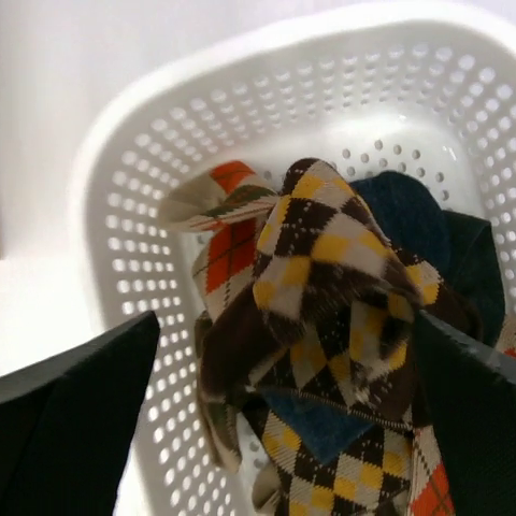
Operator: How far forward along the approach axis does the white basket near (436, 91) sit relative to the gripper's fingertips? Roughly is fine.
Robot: 6 inches in the pointing direction.
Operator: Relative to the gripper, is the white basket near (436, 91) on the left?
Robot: No.
